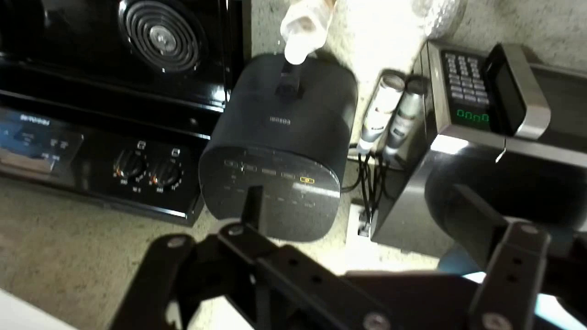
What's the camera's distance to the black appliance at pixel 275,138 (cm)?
roughly 54.9 centimeters
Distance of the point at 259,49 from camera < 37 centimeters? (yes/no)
no
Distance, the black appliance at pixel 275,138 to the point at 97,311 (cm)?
roughly 46.8 centimeters
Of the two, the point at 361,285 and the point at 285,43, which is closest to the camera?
the point at 361,285
